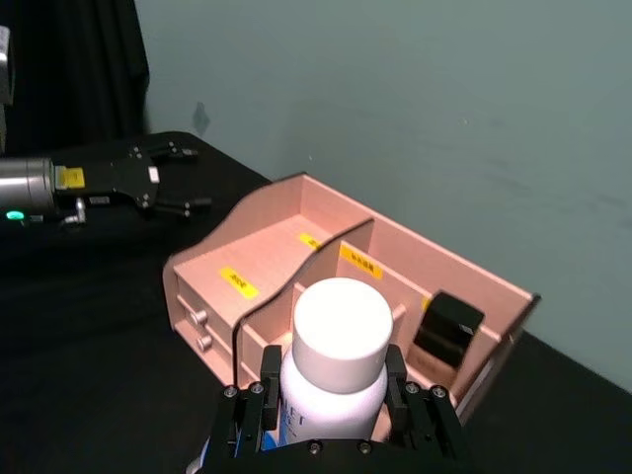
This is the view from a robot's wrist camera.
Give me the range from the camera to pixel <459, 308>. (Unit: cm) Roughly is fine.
~28 cm
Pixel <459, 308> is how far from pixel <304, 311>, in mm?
~180 mm
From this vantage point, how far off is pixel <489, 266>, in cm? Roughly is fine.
~50 cm
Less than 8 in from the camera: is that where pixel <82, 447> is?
no
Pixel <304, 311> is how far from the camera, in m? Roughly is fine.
~0.13 m
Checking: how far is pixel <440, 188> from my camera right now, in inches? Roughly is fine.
~20 in
